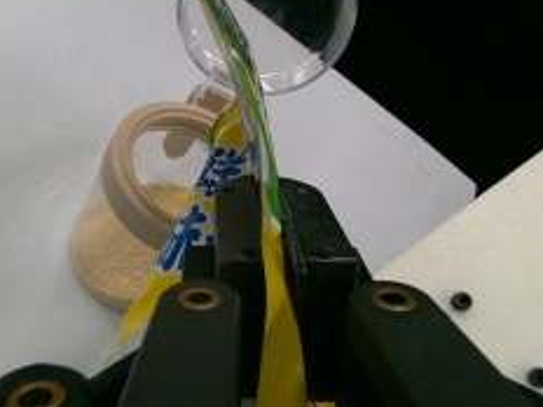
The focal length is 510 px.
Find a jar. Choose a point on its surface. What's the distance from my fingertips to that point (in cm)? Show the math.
Where the fingertips would meet: at (258, 222), depth ≈ 11.2 cm
Jar: at (155, 153), depth ≈ 25.7 cm
Ahead = object depth − fingertip depth = 25.7 − 11.2 = 14.5 cm
Right of the fingertips ≈ -3.9 cm
Down from the fingertips ≈ -3.2 cm
Straight-line distance = √(ahead² + right² + down²) = √(14.5² + (-3.9)² + (-3.2)²) = 15.4 cm
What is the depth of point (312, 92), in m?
0.461
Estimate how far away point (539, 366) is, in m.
0.112
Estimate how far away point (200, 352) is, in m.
0.064
